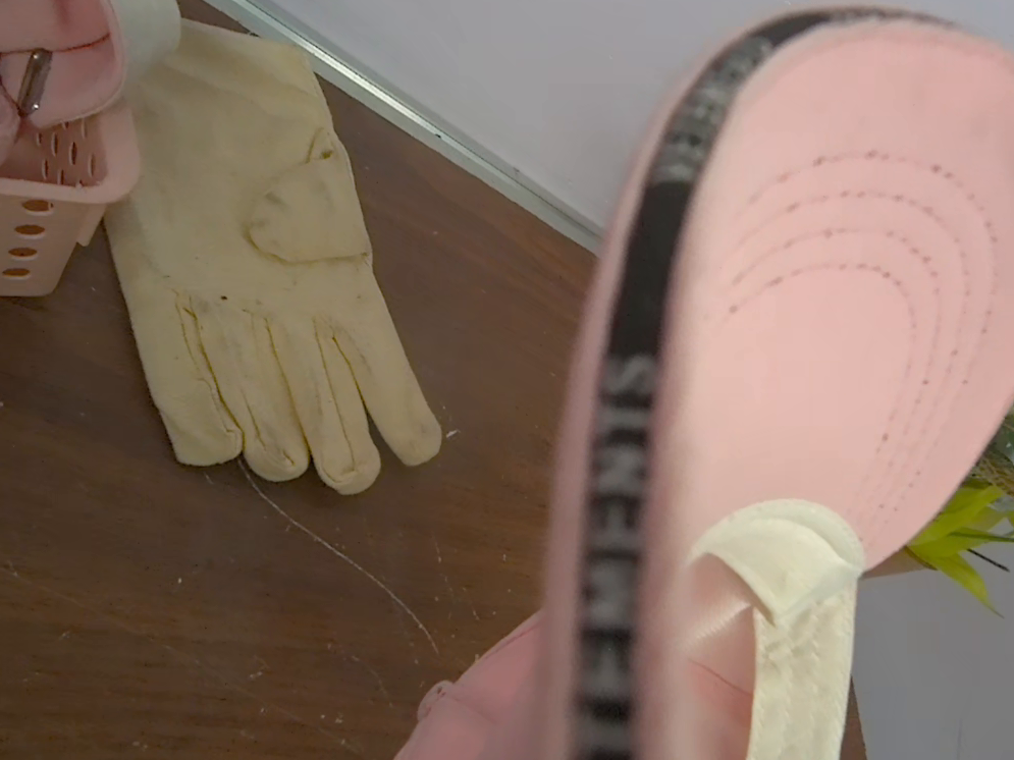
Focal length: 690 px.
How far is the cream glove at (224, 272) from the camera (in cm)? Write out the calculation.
Physical span ≈ 13.0 cm
Edges: (127, 305), (363, 226)
Span in pixels = √((363 − 127)² + (305 − 226)²) = 249 px
Distance from the camera = focal length × physical span / span in pixels = 690 × 13.0 / 249 = 36.0 cm
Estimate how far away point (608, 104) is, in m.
0.47
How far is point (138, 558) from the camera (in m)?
0.27
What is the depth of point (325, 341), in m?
0.35
